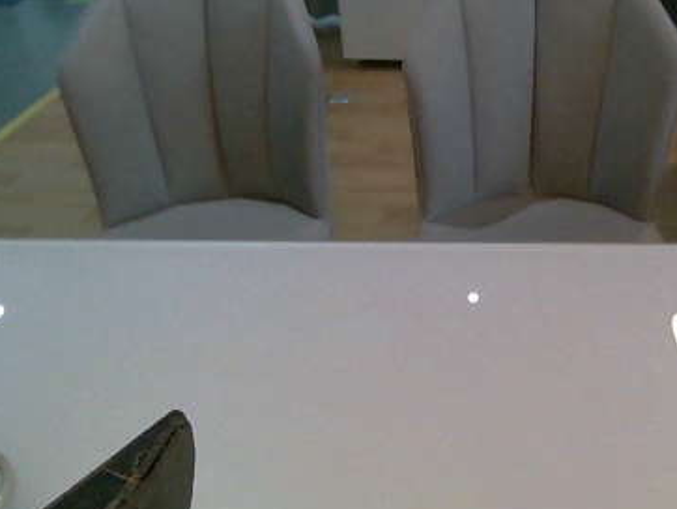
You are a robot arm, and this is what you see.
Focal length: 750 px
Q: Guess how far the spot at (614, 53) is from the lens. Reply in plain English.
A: 1130 millimeters.
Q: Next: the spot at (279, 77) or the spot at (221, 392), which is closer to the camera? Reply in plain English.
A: The closer one is the spot at (221, 392).
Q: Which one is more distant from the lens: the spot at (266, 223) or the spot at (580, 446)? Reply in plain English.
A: the spot at (266, 223)
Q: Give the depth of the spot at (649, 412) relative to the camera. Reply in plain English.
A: Close to 564 millimeters.
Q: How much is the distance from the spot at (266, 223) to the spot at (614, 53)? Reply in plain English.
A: That's roughly 662 millimeters.
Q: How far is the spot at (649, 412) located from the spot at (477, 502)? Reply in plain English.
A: Straight line: 168 millimeters.
